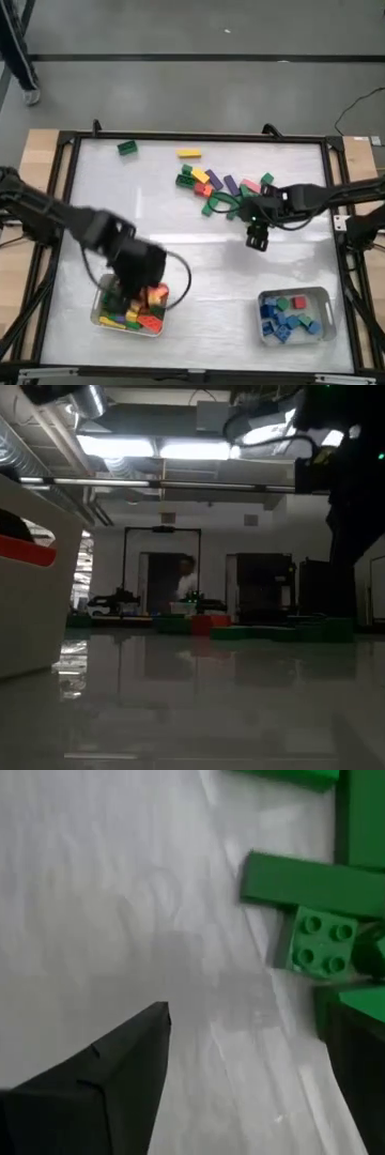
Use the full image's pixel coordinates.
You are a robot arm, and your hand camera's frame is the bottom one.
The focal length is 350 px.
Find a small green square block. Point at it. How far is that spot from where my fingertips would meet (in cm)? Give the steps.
Where the fingertips would meet: at (244, 1022), depth ≈ 10.9 cm
Small green square block: at (323, 940), depth ≈ 16.8 cm
Forward = object depth - fingertip depth = 16.8 - 10.9 = 5.9 cm
Right of the fingertips ≈ 4.4 cm
Down from the fingertips ≈ -2.9 cm
Straight-line distance = √(forward² + right² + down²) = √(5.9² + 4.4² + (-2.9)²) = 7.9 cm
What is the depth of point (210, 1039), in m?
0.185
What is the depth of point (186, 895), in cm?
18.4
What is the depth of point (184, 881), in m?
0.183
